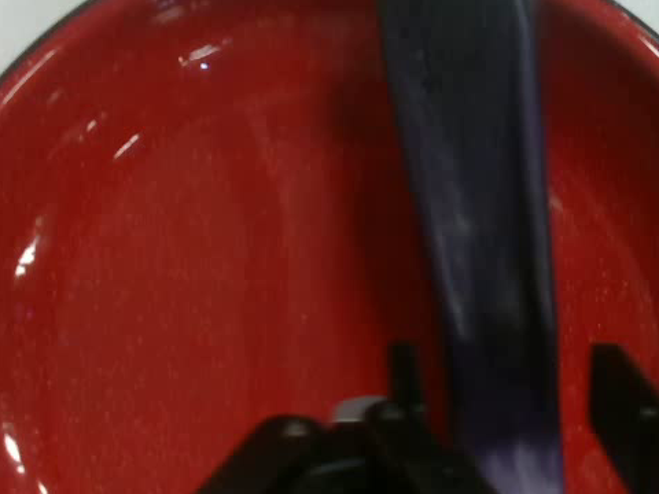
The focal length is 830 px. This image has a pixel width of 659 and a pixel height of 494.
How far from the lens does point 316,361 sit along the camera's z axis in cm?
24.9

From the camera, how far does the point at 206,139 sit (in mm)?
264

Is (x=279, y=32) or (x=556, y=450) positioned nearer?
(x=556, y=450)

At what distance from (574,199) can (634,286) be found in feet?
0.098

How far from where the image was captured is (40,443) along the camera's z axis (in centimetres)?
25.8

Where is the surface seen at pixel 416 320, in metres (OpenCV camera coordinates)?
(0.026, 0.022, 0.246)

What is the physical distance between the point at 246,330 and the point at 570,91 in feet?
0.389

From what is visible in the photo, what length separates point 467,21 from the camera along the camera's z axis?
0.622 ft

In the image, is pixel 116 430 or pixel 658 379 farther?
pixel 116 430

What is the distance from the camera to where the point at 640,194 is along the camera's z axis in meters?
0.228

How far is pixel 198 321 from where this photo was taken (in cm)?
25.7

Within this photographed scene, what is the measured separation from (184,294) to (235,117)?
0.058 metres

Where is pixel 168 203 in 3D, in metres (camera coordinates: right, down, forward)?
(-0.051, -0.014, 0.264)

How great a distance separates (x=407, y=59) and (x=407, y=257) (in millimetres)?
71

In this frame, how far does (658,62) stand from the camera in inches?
8.33

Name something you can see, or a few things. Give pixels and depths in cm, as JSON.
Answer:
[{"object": "red plate", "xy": [175, 264], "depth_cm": 26.1}, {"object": "eggplant", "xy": [468, 181], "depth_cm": 20.2}]

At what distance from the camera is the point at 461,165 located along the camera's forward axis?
0.661ft

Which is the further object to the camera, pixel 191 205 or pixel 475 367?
pixel 191 205
